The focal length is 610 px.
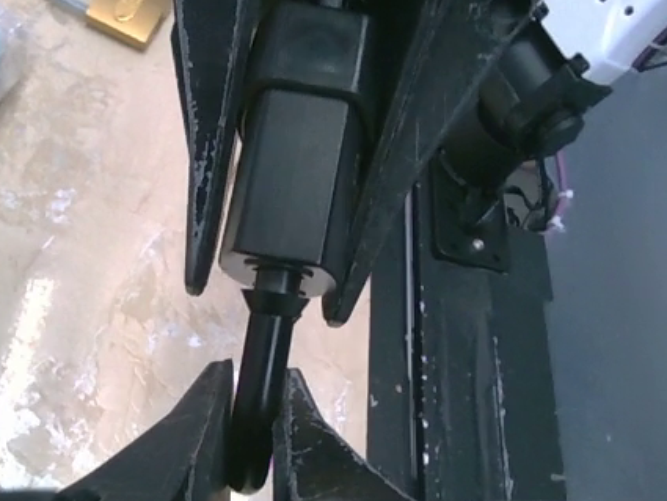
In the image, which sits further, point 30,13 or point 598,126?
point 598,126

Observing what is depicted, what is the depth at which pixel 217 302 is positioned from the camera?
40.3 cm

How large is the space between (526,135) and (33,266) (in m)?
0.351

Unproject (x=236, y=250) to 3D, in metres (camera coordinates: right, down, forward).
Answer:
(-0.017, 0.000, 0.108)

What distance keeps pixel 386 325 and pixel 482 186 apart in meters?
0.157

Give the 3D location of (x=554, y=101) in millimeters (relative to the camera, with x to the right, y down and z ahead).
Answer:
(150, -101, 431)

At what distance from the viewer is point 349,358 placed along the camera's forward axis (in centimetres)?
42.3

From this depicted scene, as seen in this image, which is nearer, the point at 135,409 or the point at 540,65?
the point at 135,409

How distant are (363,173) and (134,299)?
0.287 meters

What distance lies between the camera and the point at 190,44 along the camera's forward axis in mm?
118

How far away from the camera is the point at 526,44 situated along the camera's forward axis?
0.436 m

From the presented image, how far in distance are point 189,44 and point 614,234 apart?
0.553 m

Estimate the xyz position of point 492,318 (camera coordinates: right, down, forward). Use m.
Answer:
(0.122, 0.053, 0.484)

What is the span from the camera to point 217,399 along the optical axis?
114 millimetres

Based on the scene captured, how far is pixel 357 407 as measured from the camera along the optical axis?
1.337ft

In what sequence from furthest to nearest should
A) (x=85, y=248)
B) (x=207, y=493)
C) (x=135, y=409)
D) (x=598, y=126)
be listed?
(x=598, y=126), (x=85, y=248), (x=135, y=409), (x=207, y=493)

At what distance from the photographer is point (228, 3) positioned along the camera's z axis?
0.115 metres

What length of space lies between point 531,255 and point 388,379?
0.608 ft

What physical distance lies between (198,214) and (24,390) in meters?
0.259

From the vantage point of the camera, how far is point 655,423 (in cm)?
49.5

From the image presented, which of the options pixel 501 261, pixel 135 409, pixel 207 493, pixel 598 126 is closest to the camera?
pixel 207 493

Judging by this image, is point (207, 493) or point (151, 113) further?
point (151, 113)

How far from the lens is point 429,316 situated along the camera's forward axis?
46.4cm
